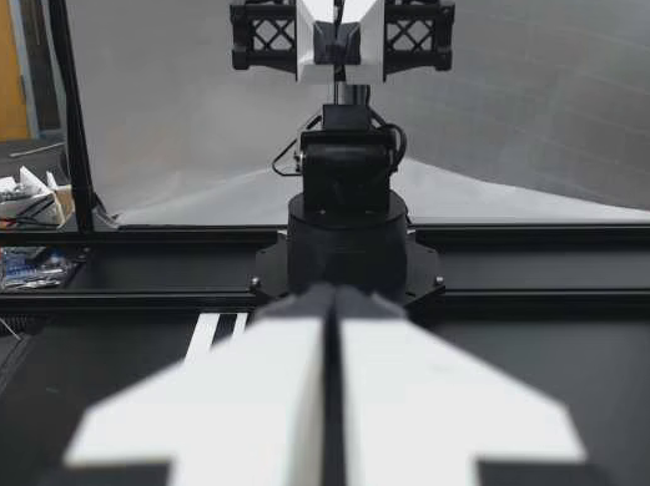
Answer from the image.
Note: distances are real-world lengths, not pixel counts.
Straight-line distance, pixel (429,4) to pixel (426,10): 1.5cm.
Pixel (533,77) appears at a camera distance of 106.0cm.
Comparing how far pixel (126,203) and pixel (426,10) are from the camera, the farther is pixel (126,203).
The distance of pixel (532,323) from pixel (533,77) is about 38.2cm.
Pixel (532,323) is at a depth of 83.5cm.
